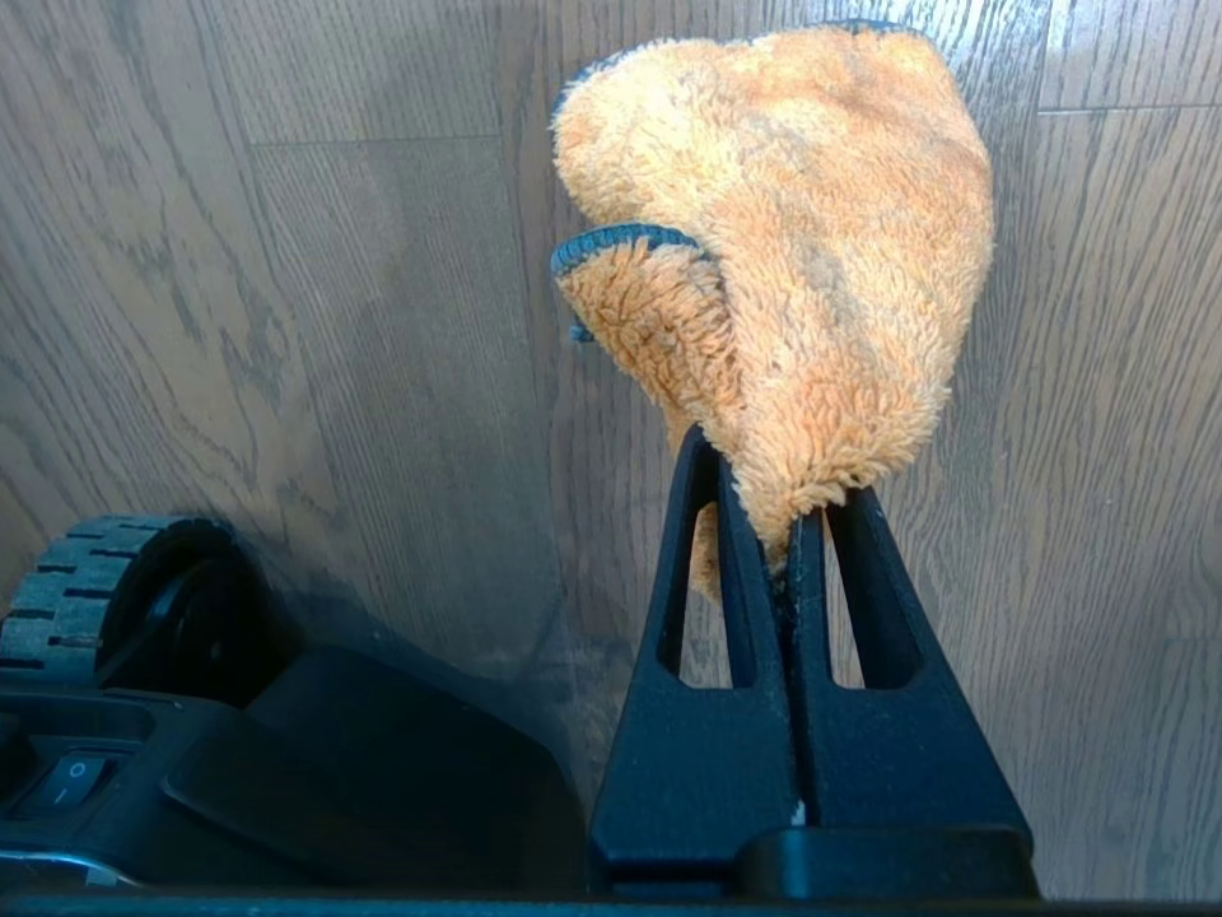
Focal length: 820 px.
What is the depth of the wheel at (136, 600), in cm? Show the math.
Actual size ≈ 13.2 cm
Edges: (16, 588), (266, 614)
Size in the image = √((266 − 16)² + (614 − 588)²) = 251 px
Distance from the camera = focal length × actual size / size in the image = 820 × 13.2 / 251 = 43.1 cm
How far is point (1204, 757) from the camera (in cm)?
54.7
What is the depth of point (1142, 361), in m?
0.42
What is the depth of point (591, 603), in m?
0.51
